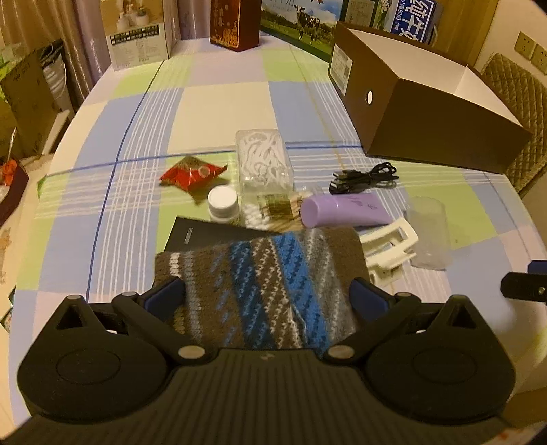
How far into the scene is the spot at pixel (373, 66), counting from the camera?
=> 26.2 centimeters.
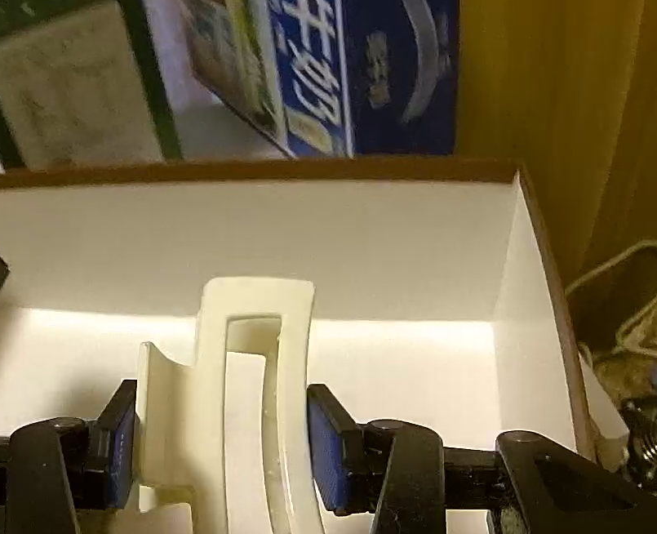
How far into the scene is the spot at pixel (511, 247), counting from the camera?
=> 30.1 centimeters.
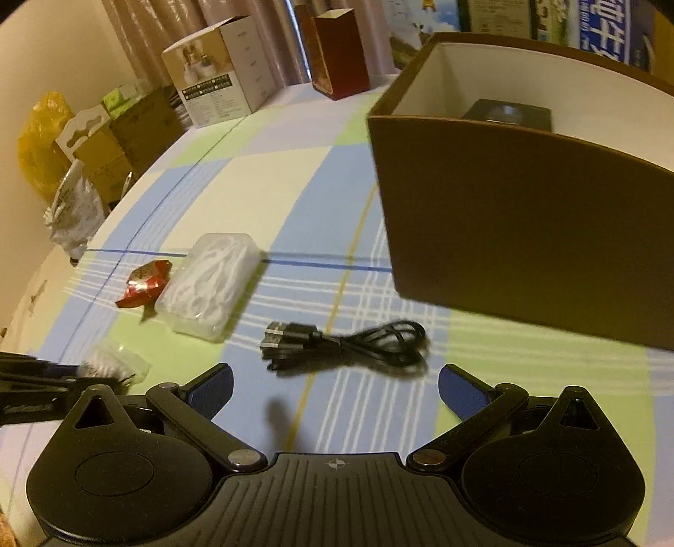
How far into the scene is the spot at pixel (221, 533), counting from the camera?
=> 3.6 centimeters.
